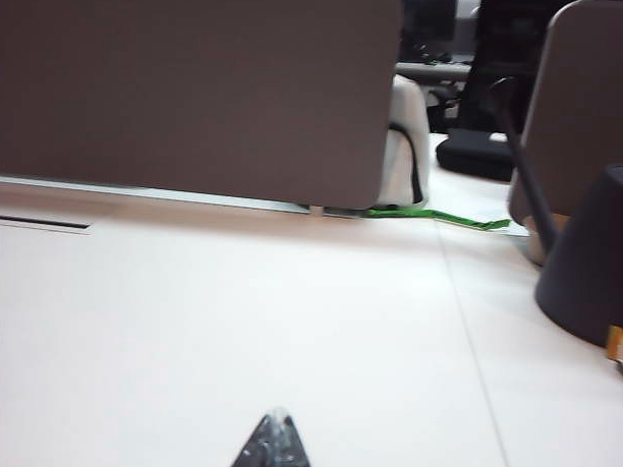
Relative to the camera, pixel (272, 10) sits at a depth of sixty-four centimetres.
Relative to pixel (1, 432), pixel (449, 39) is further back by three hundred twenty-nine centimetres.
The scene depth at pixel (163, 113) is seventy-two centimetres.
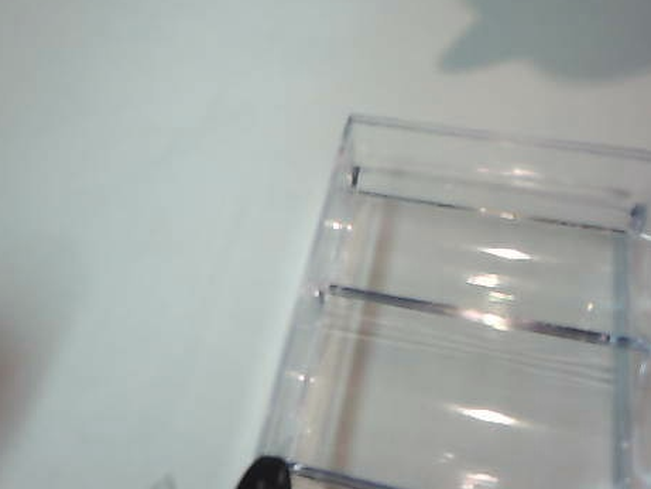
Relative to the camera, pixel (236, 224) sits at a depth of seventeen centimetres.
Relative to pixel (27, 344), pixel (226, 123) is further back by four centimetres.
The scene depth at pixel (295, 471) is fourteen centimetres.
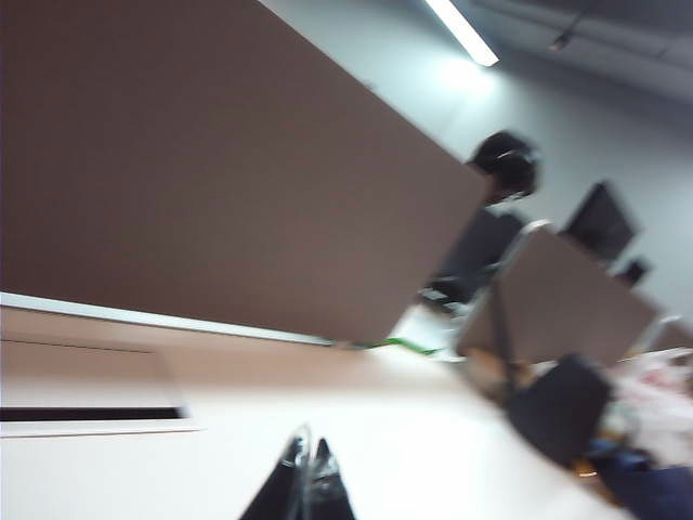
Relative to the camera, pixel (642, 428) sits at a depth of one hundred centimetres.
Relative to pixel (55, 246), pixel (559, 163) is further back by two hundred sixty-seven centimetres.
The scene depth at pixel (322, 220) is fifty-nine centimetres.
